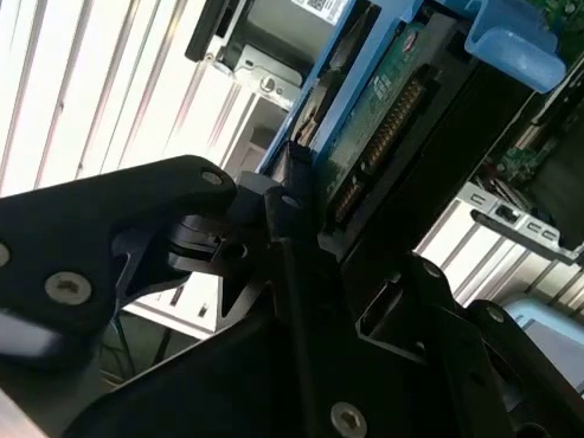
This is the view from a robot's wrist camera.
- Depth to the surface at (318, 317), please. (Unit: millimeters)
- About 81 millimeters from the camera.
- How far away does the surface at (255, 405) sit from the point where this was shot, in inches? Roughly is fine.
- It's roughly 3 inches from the lens.
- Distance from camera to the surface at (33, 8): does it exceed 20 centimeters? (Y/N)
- Y
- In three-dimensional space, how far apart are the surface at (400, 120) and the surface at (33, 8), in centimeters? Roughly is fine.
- Roughly 48 centimeters.
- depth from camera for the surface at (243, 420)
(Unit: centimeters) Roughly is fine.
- Close to 7 centimeters.
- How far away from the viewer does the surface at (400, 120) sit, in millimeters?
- It's roughly 116 millimeters from the lens.
